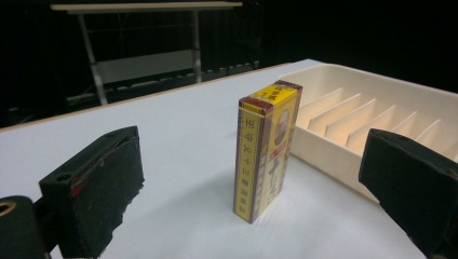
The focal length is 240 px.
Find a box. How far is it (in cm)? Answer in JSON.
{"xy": [268, 108], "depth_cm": 16.5}
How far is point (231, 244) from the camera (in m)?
0.204
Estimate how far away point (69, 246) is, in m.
0.061
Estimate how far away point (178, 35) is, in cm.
211.8
